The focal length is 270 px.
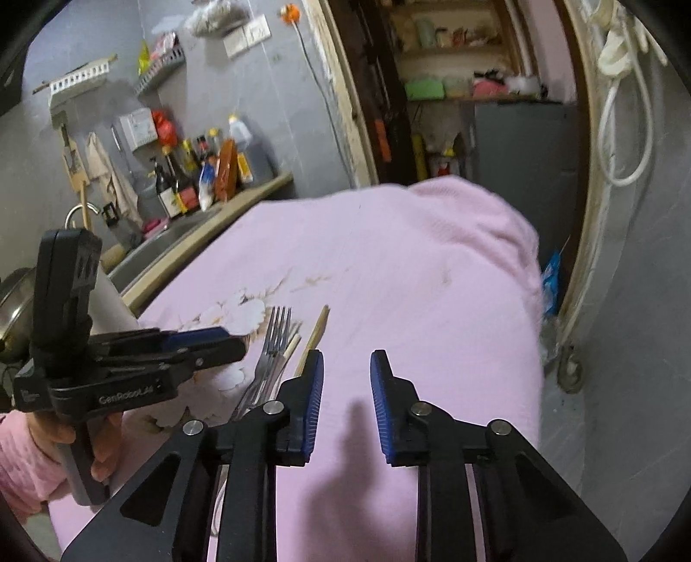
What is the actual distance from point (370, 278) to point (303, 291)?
0.069m

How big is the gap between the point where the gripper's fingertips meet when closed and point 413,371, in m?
0.058

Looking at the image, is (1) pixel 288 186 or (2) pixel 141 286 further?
(1) pixel 288 186

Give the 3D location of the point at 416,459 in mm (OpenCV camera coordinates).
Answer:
(21, 50, 64)

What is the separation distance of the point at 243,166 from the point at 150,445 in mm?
765

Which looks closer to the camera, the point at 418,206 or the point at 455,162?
the point at 418,206

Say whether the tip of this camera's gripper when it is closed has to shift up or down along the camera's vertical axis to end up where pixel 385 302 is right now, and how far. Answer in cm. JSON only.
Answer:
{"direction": "up", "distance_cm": 2.5}

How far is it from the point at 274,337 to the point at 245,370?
0.128 feet

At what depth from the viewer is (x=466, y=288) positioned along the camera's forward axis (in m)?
0.199

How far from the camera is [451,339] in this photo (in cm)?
17.1

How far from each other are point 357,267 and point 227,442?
22.3 cm

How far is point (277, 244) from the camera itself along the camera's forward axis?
36.1 centimetres

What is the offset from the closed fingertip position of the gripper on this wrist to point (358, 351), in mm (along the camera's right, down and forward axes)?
(10, 9, 61)

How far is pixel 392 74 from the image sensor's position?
1.126 meters

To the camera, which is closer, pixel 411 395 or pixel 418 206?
pixel 411 395

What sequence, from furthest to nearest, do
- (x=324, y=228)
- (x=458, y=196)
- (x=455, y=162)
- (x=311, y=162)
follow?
(x=455, y=162)
(x=311, y=162)
(x=324, y=228)
(x=458, y=196)

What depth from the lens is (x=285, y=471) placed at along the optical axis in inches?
5.08

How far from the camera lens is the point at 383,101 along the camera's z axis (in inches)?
45.31

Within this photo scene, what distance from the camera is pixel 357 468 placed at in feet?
0.401

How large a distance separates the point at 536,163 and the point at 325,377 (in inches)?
42.53

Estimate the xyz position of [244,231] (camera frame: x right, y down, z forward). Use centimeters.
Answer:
(-17.4, -10.0, 43.9)

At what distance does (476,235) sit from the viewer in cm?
23.6

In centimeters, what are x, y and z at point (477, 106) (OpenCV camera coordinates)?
(48.3, -65.3, 69.6)

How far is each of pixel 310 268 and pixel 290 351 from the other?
0.114 metres

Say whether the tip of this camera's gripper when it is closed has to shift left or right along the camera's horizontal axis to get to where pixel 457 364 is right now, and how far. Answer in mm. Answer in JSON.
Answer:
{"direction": "right", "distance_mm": 72}

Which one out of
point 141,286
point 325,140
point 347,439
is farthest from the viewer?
point 325,140

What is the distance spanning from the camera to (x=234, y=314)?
26.6 centimetres
